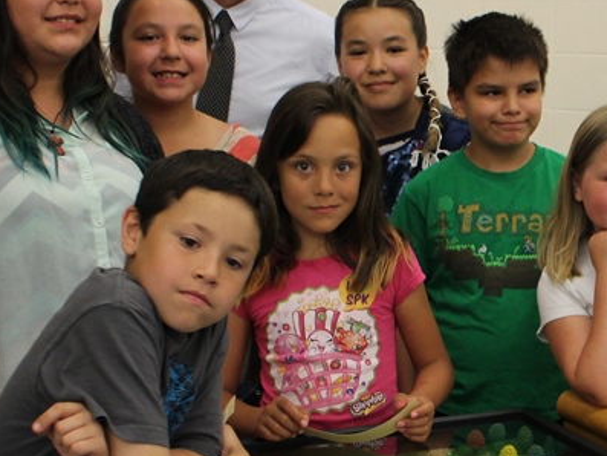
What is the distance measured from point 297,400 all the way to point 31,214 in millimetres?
643

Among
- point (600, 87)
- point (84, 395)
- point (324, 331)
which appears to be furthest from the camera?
point (600, 87)

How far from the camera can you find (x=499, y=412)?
6.73 feet

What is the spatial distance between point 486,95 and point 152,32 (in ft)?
2.49

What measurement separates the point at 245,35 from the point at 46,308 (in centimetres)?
127

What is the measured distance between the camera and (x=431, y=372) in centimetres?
220

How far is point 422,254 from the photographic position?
7.90 feet

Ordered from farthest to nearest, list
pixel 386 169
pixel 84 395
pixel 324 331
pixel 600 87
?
pixel 600 87 → pixel 386 169 → pixel 324 331 → pixel 84 395

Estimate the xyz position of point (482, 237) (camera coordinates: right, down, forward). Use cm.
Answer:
(39, 2, 234)

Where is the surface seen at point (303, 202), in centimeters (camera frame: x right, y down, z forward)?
(0, -5, 210)

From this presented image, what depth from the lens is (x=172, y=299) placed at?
1.41 meters

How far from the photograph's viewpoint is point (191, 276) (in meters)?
1.40

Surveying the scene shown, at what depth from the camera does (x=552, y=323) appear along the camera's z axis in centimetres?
216

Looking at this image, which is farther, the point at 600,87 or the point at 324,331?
the point at 600,87

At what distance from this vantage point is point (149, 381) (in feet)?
4.47

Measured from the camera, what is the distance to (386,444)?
1.93 metres

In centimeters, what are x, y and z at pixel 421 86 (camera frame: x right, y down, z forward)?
(31, -37, 277)

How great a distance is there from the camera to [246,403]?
214 centimetres

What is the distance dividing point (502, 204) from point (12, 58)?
111 cm

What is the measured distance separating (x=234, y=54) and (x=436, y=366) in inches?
41.6

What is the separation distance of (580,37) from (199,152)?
11.0ft

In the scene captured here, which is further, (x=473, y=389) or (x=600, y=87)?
(x=600, y=87)

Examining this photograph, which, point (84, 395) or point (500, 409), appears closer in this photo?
point (84, 395)
